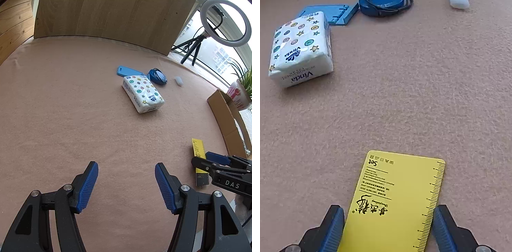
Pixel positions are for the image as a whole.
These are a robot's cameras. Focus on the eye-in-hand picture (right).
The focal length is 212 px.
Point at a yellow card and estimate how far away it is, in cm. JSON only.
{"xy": [393, 209], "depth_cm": 11.8}
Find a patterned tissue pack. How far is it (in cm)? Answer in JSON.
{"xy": [301, 54], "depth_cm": 14.5}
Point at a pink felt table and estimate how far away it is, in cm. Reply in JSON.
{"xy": [489, 123], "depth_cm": 14.1}
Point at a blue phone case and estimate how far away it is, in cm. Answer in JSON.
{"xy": [335, 15], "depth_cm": 19.3}
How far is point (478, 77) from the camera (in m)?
0.154
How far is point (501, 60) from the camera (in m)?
0.159
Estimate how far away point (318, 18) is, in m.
0.161
